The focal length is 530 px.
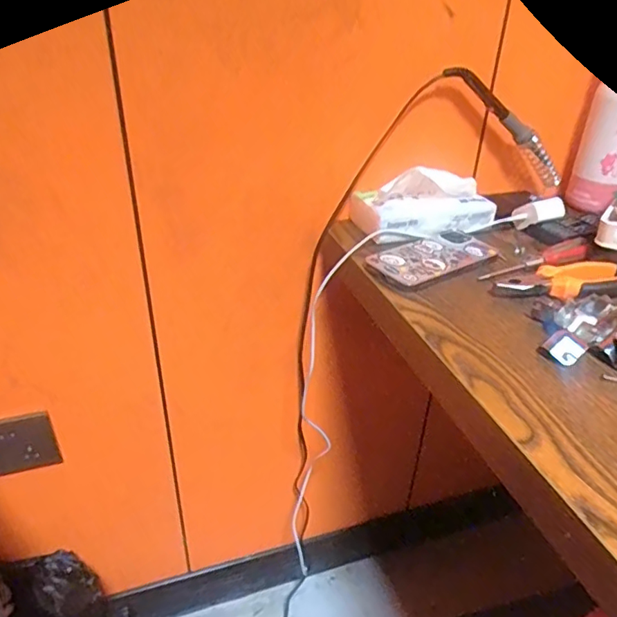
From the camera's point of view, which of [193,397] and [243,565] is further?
[243,565]

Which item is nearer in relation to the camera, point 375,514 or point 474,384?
point 474,384

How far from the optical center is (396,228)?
1.850ft

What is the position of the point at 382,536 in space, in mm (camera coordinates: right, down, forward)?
(141, 436, 1011)

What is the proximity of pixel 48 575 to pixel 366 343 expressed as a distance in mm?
546

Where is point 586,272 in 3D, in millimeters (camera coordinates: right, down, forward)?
(267, -35, 509)

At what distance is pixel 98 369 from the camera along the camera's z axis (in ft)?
2.175

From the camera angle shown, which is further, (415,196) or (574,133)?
(574,133)

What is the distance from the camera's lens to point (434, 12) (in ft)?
1.755

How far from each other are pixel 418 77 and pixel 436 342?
31.4 cm

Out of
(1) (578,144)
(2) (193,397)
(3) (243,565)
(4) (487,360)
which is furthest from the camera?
(3) (243,565)

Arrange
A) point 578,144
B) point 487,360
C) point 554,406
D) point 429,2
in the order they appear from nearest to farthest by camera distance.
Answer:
point 554,406, point 487,360, point 429,2, point 578,144

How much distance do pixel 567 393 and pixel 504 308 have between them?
0.111 m

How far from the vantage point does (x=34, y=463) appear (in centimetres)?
70.8

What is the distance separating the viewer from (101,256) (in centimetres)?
47.9

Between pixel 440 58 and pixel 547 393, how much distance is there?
37.8cm

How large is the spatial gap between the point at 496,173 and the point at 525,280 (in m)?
0.215

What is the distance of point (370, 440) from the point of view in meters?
0.865

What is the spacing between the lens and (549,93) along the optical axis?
62.9cm

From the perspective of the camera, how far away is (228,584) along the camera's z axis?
3.143 ft

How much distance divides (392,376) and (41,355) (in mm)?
472

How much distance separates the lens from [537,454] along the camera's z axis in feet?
1.117

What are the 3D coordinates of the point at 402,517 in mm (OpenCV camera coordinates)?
(180, 398, 1010)
